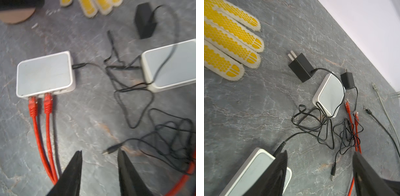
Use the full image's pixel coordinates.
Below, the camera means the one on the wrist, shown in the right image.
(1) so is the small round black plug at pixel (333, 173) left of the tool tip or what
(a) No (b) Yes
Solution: (a) No
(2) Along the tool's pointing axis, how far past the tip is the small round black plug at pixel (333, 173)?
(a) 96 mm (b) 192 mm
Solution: (a) 96 mm
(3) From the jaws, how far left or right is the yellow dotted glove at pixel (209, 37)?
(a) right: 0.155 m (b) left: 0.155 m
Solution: (b) left: 0.155 m
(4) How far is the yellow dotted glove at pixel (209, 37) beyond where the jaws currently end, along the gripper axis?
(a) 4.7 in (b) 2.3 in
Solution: (a) 4.7 in
